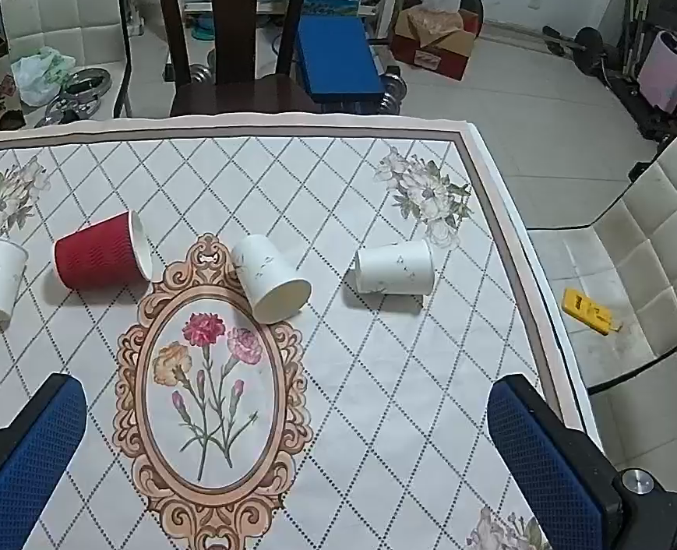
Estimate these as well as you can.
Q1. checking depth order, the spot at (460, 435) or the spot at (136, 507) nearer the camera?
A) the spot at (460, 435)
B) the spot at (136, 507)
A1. B

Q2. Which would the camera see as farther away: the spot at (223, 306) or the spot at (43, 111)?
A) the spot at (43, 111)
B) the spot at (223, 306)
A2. A

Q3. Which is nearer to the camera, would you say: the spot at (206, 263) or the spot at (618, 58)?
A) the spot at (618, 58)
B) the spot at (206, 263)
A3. B

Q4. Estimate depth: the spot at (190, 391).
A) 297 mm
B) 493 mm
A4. B

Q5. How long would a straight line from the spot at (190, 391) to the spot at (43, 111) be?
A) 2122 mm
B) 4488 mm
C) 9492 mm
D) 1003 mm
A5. D

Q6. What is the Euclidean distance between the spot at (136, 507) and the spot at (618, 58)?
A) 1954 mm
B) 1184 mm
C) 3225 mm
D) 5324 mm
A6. C

